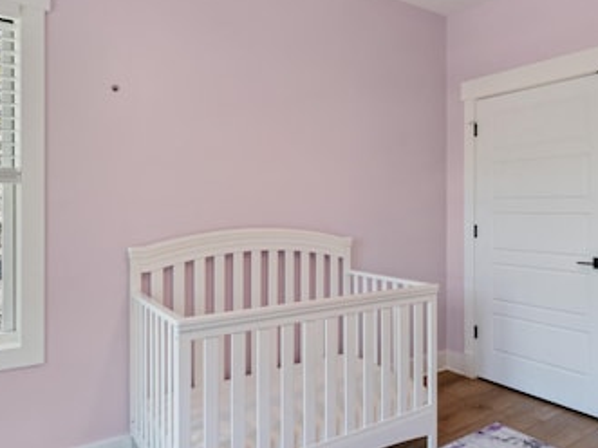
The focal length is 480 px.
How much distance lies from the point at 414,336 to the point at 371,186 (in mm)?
1112

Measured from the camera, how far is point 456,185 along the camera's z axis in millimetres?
3412

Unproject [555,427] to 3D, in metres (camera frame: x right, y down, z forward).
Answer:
(1.41, 1.10, 2.62)

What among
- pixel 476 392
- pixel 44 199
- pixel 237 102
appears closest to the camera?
pixel 44 199

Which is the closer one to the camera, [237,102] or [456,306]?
[237,102]

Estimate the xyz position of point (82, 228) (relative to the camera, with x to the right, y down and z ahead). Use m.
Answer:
(-0.95, 0.01, 2.16)

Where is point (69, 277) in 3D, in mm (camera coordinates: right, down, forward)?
(-988, 224, 2142)

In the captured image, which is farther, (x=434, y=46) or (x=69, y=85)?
(x=434, y=46)

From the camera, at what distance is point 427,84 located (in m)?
3.34

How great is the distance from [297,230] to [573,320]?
5.59ft

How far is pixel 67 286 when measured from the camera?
214cm

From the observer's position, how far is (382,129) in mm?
3124

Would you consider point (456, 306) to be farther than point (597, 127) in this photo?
Yes

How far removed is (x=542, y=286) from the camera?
2912 millimetres

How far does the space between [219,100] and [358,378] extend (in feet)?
5.11

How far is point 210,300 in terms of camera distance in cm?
247

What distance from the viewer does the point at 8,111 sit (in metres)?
2.04

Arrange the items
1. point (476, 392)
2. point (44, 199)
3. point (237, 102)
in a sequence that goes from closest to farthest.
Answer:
point (44, 199)
point (237, 102)
point (476, 392)

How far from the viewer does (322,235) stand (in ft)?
9.16

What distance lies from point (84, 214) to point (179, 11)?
1.08 metres

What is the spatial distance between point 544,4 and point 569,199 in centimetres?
121

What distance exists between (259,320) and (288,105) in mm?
1367

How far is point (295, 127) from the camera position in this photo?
2743 mm
